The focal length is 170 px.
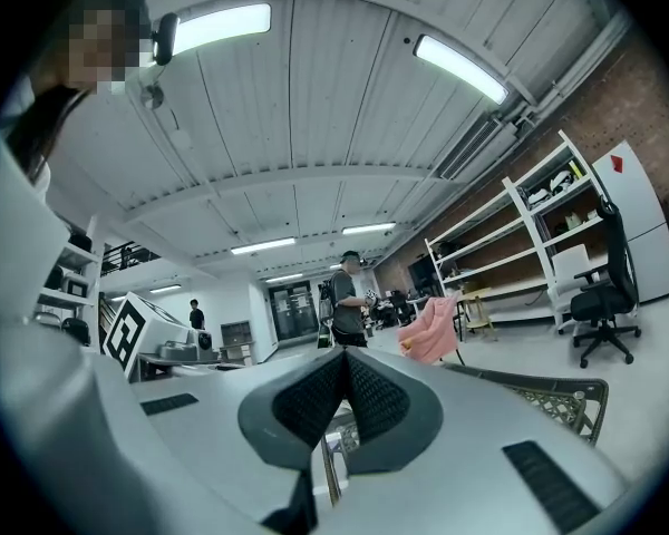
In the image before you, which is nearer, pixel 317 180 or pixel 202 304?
pixel 317 180

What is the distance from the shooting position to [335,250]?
5.324m

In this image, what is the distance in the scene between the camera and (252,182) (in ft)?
6.401

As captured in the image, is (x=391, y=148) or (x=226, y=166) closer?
(x=226, y=166)

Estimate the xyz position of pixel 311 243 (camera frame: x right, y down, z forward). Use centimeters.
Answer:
(-56.7, -59.1, 411.0)

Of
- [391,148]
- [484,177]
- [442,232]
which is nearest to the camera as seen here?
[391,148]

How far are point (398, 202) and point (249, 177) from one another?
9.801ft

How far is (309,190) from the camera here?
259.2 cm

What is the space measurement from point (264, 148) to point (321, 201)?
1.397 metres

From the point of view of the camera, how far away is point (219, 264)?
427.7 cm

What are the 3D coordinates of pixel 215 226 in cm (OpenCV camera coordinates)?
(-226.6, -76.2, 280.9)

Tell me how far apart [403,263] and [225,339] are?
6143 millimetres

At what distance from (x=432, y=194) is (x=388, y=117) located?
239.9 cm

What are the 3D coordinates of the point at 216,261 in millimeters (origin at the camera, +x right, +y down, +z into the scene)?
(-2885, -142, 3689)

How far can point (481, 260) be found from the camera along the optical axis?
2706 mm

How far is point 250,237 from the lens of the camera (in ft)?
11.522

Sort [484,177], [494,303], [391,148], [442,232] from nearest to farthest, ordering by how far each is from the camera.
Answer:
[391,148] < [484,177] < [494,303] < [442,232]

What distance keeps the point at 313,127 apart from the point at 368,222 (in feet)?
9.231

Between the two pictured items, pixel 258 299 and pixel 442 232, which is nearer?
pixel 442 232

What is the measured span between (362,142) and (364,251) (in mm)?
3961

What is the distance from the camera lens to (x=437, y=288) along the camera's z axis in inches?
144.82

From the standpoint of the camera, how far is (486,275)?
8.539ft

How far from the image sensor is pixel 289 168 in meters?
2.076
